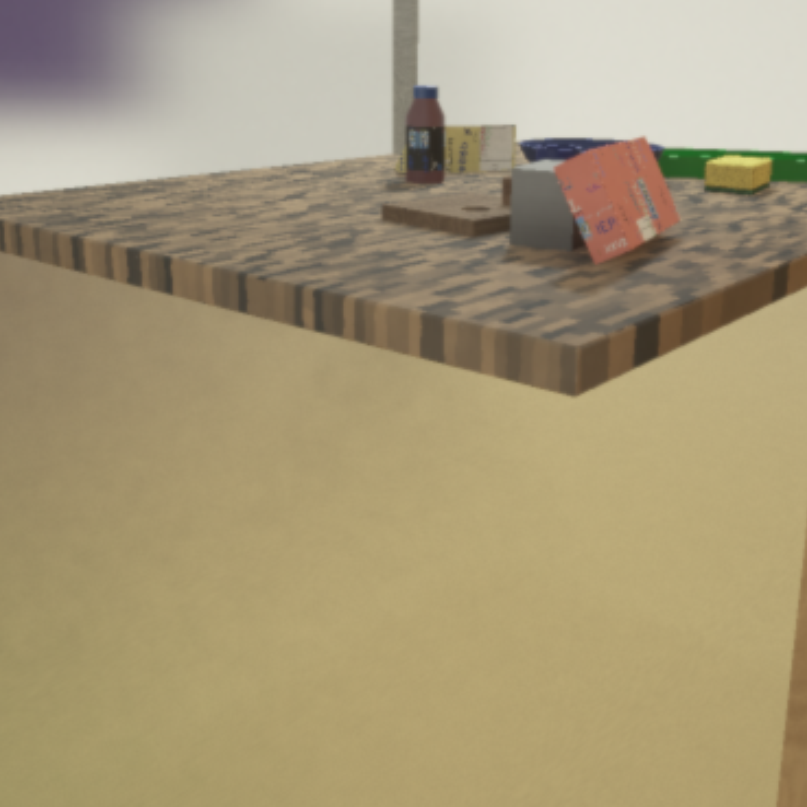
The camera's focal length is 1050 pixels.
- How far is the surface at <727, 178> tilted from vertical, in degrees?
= 0
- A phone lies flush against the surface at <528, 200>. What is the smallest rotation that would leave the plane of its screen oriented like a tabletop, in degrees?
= 90
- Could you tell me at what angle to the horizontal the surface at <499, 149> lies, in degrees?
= 90
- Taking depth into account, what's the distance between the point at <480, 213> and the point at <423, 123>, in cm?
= 31
